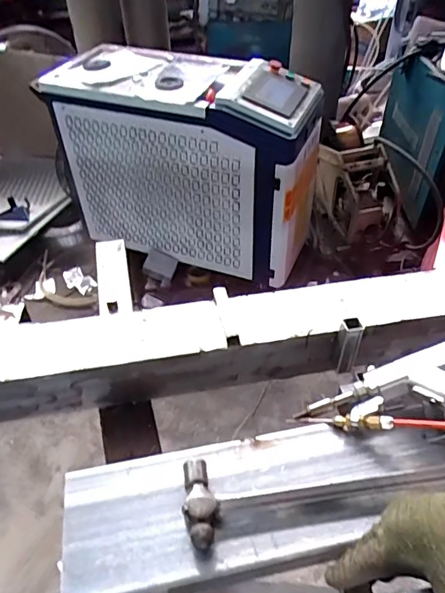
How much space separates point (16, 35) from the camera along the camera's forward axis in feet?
7.44

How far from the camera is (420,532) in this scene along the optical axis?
370 millimetres

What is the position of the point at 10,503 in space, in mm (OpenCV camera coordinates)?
(-560, 547, 1240)

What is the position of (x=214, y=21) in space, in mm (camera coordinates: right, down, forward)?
(-33, -1177, 2003)

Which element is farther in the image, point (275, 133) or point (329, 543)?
point (275, 133)

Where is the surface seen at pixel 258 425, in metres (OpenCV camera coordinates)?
(0.109, 0.391, 1.416)

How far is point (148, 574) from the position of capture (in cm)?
49.2

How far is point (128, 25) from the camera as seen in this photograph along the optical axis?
218.5 centimetres

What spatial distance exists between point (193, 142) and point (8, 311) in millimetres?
833

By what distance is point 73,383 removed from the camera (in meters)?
0.66

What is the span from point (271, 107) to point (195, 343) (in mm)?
885

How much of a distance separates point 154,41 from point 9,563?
218.8cm

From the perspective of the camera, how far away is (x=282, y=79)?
1.41 meters

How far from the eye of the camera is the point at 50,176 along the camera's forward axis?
216.4cm

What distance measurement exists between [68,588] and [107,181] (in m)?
1.33

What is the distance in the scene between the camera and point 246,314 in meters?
0.69

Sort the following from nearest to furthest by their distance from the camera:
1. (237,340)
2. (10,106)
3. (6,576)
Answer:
1. (237,340)
2. (6,576)
3. (10,106)

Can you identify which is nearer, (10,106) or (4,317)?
(4,317)

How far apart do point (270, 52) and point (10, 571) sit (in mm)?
2247

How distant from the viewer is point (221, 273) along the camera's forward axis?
1715mm

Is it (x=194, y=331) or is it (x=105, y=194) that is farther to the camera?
(x=105, y=194)

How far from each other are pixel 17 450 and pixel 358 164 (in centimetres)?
144.6

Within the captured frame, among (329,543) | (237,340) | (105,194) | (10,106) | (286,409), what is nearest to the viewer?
(329,543)
